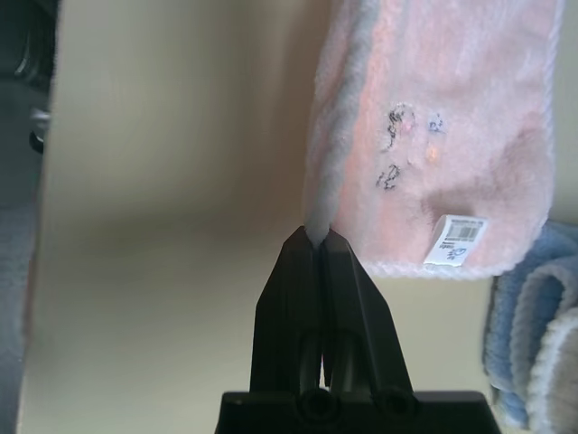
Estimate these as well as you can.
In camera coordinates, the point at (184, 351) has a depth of 18cm.
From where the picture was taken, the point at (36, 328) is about 16cm away.
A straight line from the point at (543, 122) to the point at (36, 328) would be 28cm long.
